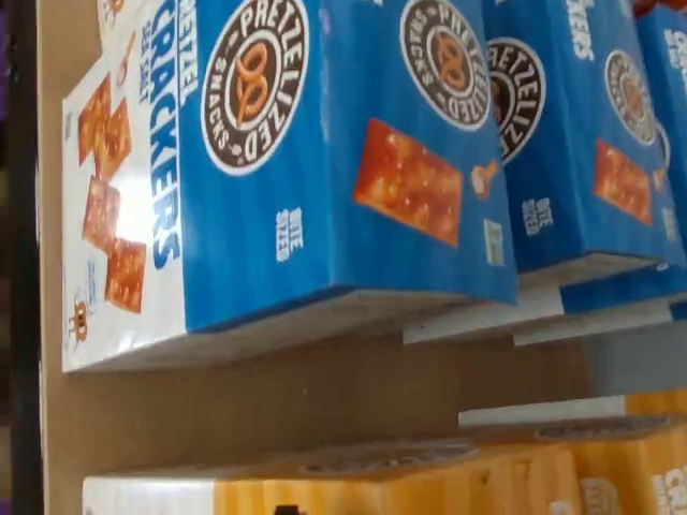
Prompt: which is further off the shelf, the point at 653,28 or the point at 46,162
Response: The point at 653,28

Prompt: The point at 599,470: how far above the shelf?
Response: Roughly 0.216m

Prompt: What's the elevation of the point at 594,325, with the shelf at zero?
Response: Roughly 0.088m

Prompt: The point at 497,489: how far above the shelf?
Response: Roughly 0.213m

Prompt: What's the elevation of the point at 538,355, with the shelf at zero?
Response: Roughly 0.000m

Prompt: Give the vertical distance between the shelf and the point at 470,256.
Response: Roughly 0.216m

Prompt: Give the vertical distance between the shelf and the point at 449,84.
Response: Roughly 0.217m

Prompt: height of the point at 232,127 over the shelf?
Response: Roughly 0.165m

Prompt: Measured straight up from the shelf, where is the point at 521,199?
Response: Roughly 0.187m

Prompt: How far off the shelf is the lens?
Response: Roughly 0.325m

